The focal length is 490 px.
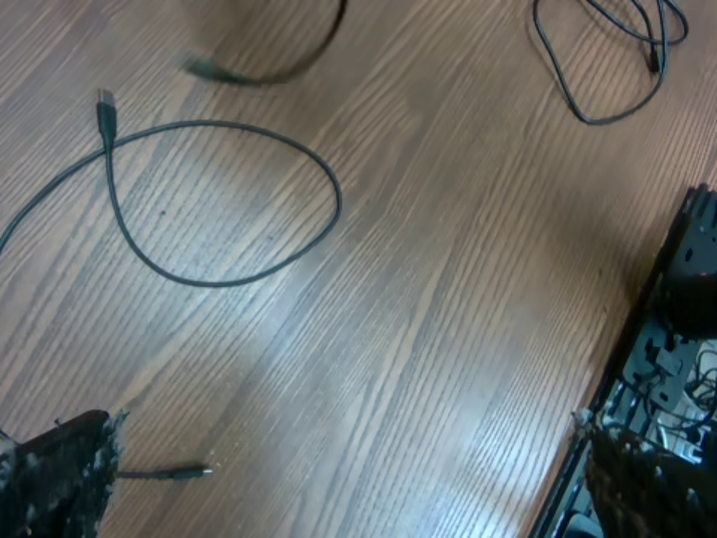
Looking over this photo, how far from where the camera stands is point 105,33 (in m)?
0.42

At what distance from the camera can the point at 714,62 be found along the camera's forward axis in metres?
0.59

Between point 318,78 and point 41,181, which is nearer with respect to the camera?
point 41,181

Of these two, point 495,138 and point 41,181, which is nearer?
point 41,181

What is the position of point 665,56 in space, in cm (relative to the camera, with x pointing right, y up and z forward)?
(35.9, 24.9, 56.3)

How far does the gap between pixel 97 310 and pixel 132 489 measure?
142mm

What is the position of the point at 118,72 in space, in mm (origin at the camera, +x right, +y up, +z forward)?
(-206, 169, 414)

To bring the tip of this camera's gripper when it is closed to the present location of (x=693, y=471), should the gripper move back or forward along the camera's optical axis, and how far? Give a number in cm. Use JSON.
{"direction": "back", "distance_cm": 2.5}

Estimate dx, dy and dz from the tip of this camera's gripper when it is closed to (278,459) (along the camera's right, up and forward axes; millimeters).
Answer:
(-65, -124, 306)

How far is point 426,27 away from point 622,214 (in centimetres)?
28.7

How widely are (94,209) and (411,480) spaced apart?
1.156 feet

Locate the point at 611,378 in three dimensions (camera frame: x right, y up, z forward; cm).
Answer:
(25.0, -10.8, 47.6)

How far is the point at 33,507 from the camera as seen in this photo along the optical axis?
0.07 metres

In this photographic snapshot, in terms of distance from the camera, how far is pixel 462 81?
1.629ft

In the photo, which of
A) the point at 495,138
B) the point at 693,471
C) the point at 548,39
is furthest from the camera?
the point at 548,39

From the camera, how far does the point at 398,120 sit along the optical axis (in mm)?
472

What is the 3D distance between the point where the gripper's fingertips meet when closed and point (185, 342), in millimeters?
333

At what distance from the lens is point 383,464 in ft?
1.38

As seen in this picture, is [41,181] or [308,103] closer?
[41,181]

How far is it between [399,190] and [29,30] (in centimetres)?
34.3

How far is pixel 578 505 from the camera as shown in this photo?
0.44m

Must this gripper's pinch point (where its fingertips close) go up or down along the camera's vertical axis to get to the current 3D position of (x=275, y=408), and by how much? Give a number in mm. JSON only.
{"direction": "down", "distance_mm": 83}

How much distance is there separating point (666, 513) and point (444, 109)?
0.46 meters

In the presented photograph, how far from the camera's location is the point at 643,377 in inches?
18.54

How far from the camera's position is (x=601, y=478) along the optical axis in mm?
91

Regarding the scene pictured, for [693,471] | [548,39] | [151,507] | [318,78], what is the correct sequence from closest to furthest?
[693,471], [151,507], [318,78], [548,39]

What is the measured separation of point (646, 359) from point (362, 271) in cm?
29.4
